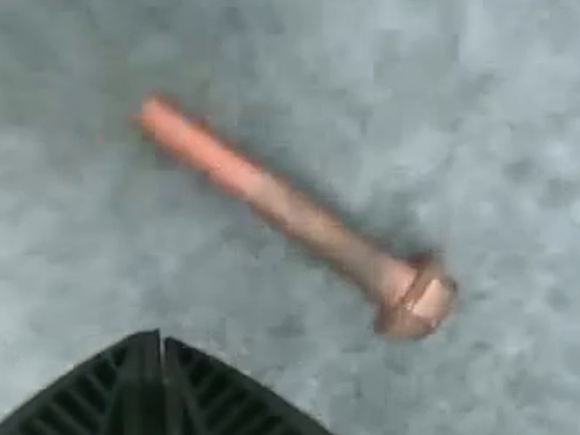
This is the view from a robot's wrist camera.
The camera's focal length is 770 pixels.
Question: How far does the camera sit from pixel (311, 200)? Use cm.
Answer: I'd say 17.0 centimetres.

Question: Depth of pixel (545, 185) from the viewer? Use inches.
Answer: Pixel (545, 185) sits about 6.6 inches away.

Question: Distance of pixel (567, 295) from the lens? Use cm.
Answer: Roughly 17.2 centimetres from the viewpoint.

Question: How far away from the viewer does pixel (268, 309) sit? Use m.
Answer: Maybe 0.174 metres.

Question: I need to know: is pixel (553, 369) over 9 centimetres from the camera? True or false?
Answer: True.

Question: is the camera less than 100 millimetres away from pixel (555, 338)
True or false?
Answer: False.

